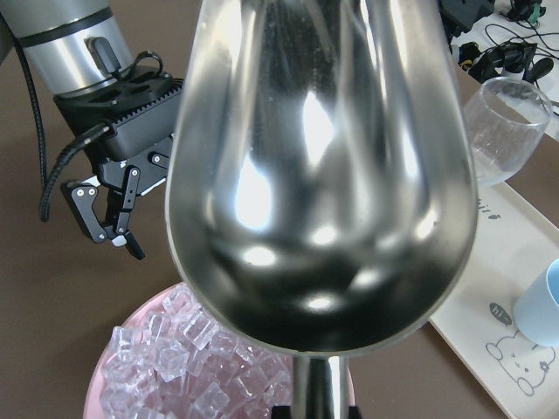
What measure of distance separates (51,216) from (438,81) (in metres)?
0.486

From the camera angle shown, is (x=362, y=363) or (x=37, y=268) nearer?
(x=362, y=363)

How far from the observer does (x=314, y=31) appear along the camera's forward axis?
0.488 ft

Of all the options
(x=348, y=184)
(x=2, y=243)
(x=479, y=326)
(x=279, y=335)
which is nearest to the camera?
(x=279, y=335)

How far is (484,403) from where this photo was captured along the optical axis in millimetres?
395

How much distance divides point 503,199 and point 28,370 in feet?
1.930

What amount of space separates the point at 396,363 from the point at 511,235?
23.3 cm

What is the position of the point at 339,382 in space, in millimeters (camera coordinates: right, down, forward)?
(17, 51, 117)

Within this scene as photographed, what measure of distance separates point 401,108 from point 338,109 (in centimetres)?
2.3

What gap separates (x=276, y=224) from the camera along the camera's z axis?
0.154 metres

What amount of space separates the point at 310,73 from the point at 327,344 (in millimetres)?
96

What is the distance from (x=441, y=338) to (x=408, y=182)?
337mm

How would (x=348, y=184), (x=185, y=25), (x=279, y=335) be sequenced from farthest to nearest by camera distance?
(x=185, y=25)
(x=348, y=184)
(x=279, y=335)

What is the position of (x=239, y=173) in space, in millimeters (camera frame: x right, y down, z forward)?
(-15, -13, 151)

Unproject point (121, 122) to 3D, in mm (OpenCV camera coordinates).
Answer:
(-118, -64, 299)

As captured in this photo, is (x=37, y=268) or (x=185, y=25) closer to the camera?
(x=37, y=268)

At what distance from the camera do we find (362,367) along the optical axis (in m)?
0.410

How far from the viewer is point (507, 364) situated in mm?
416

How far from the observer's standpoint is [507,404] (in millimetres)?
394

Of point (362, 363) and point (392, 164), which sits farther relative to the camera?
point (362, 363)

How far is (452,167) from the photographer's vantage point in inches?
5.82

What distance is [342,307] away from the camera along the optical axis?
147 mm

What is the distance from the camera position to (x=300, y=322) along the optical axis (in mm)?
142
